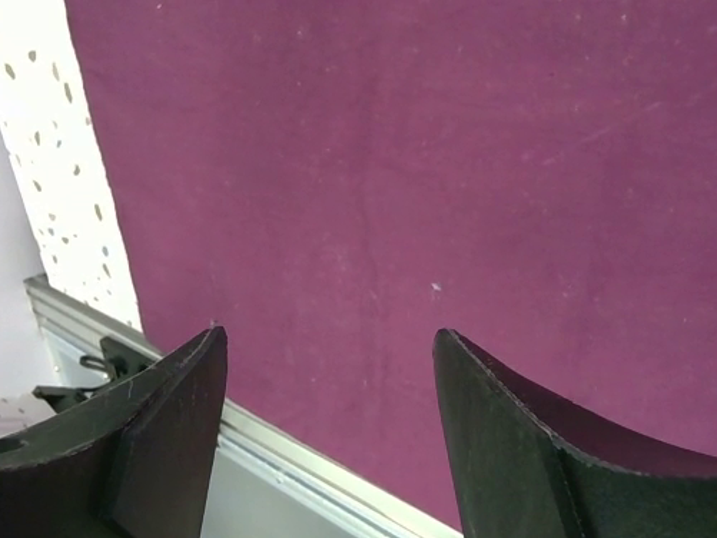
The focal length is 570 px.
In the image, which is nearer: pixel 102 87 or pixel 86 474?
pixel 86 474

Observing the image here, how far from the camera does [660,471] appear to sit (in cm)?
5.9

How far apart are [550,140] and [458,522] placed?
11.01 inches

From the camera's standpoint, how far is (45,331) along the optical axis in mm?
786

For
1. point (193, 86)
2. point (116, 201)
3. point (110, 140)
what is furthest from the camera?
point (116, 201)

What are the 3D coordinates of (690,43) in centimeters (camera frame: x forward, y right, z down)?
(21.8, 12.7, -8.6)

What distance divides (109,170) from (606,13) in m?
0.437

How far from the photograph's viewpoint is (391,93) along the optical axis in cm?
30.4

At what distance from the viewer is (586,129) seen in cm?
25.2

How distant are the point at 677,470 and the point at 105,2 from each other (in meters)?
0.483

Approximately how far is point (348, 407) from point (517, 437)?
1.174ft

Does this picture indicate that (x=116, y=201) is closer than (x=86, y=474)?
No

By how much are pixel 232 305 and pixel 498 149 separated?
0.277 m

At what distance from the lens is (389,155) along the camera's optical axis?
12.56 inches

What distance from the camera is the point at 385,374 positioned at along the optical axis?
391 mm

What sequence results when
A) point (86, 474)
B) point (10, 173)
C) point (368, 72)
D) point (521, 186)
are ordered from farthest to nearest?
point (10, 173) → point (368, 72) → point (521, 186) → point (86, 474)

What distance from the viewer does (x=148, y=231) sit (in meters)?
0.512

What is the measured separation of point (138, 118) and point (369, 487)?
0.355 m

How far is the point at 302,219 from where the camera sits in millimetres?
381

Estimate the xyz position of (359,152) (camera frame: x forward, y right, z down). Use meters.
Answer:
(0.331, 0.001, -0.068)

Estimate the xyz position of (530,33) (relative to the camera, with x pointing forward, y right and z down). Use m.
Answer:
(0.250, 0.076, -0.104)

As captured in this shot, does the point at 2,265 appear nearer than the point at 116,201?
No

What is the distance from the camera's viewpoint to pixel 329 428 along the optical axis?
454 millimetres
